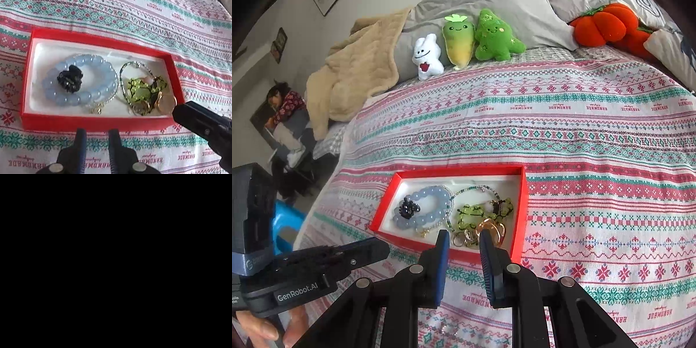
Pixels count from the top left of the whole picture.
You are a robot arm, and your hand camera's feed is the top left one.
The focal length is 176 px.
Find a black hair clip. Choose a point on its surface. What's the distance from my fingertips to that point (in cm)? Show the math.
Where the fingertips would meet: pixel (96, 136), depth ≈ 13.1 cm
Black hair clip: pixel (70, 79), depth ≈ 16.3 cm
Forward = object depth − fingertip depth = 16.3 − 13.1 = 3.2 cm
Right of the fingertips ≈ -2.4 cm
Down from the fingertips ≈ -4.5 cm
Distance = √(forward² + right² + down²) = √(3.2² + (-2.4)² + (-4.5)²) = 6.0 cm
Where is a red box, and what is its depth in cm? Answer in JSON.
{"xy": [96, 125], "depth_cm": 16.7}
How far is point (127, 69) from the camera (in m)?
0.202
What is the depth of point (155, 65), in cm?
21.9
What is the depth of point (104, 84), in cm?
18.2
